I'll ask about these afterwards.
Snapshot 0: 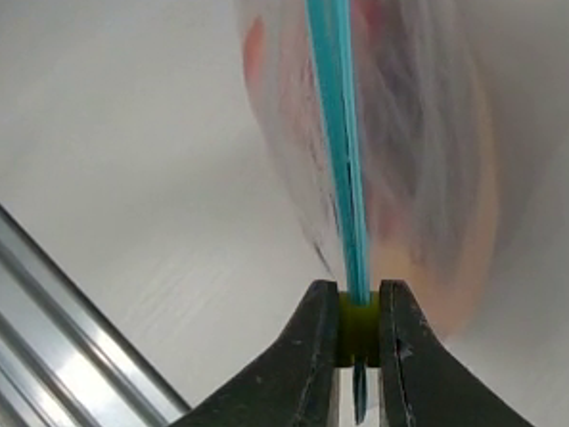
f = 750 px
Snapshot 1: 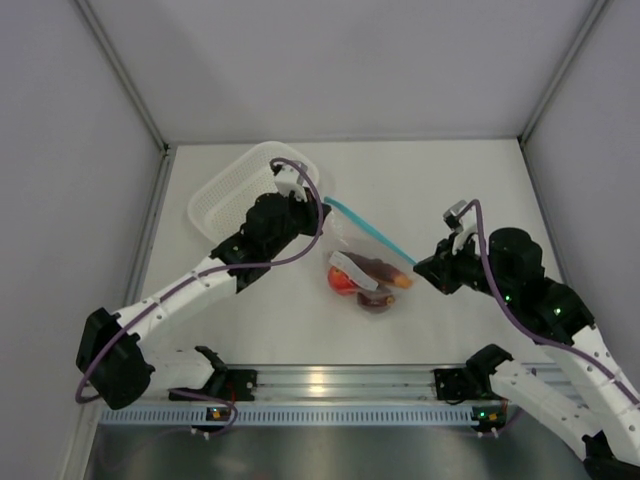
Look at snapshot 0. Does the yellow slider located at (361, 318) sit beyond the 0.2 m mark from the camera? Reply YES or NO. NO.
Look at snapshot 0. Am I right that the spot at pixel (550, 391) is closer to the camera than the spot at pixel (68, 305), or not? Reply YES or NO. YES.
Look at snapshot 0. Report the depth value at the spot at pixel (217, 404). Looks like 0.088 m.
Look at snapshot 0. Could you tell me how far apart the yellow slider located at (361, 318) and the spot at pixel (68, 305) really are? About 0.377 m.
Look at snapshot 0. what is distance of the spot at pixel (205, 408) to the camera It's 0.087 m away.
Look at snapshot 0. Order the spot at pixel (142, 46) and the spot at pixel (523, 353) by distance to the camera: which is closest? The spot at pixel (523, 353) is the nearer one.
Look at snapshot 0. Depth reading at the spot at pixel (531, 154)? That's 0.387 m.
